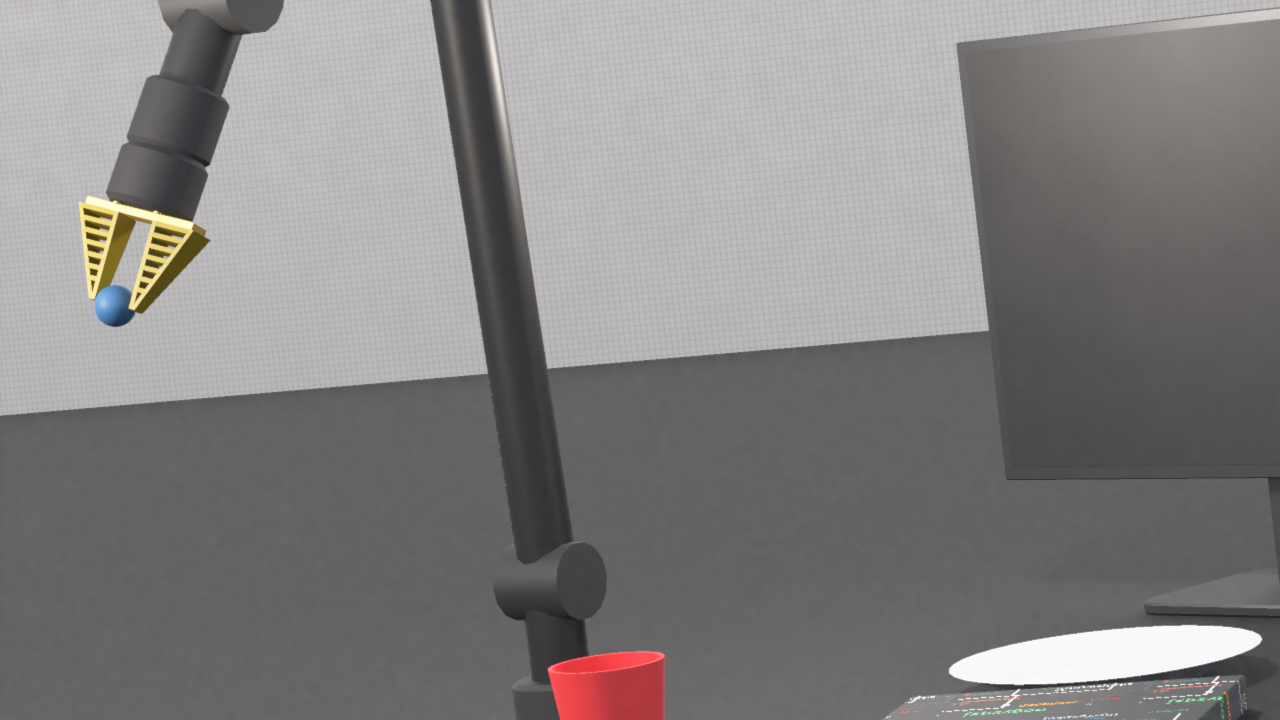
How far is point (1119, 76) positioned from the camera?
352.2 centimetres

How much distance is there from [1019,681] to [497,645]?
2.285 ft

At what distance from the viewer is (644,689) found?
9.437 feet

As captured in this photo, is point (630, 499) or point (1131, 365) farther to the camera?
point (630, 499)

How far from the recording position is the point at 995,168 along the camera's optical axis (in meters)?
3.63

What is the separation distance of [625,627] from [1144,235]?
60.0cm

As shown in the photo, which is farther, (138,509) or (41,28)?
(41,28)

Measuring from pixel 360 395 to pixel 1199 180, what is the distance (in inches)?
135.49

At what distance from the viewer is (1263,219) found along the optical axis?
3.43 meters

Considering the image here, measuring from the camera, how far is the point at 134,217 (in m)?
2.96

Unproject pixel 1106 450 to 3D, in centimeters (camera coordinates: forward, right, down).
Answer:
(358.9, 39.2, 7.6)

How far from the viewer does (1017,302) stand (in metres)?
3.64

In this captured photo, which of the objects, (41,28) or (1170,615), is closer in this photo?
(1170,615)

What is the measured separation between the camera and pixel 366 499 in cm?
515.6

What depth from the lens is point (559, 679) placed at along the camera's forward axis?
2882 millimetres

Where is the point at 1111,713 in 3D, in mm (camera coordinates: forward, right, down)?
(2893, 319, 239)

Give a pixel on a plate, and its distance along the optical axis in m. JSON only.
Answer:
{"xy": [1107, 657], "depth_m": 3.242}

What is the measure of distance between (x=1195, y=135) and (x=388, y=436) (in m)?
2.66
